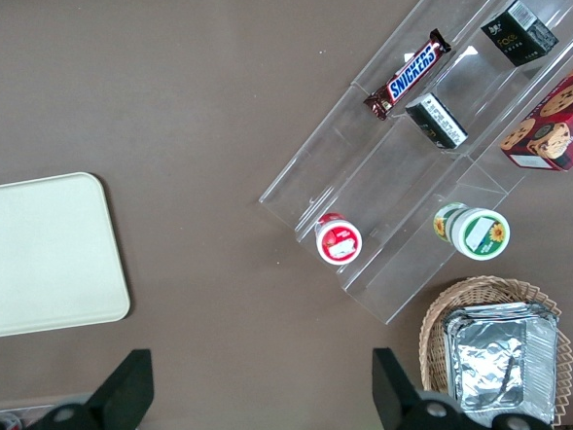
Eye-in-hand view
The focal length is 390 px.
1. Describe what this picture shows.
A brown surface seen from above holds a pale rectangular board, a clear tiered stand with small packaged foods and tubs, and a wicker basket, with dark gripper fingers at the bottom edge.
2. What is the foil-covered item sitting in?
A round wicker basket
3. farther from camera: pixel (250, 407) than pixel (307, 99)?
Yes
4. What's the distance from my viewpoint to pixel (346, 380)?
0.673 metres
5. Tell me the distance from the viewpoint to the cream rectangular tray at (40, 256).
0.648 metres
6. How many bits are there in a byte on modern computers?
Eight bits
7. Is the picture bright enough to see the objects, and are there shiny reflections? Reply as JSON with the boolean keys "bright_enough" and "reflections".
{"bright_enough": true, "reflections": true}
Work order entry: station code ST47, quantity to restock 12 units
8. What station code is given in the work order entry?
ST47
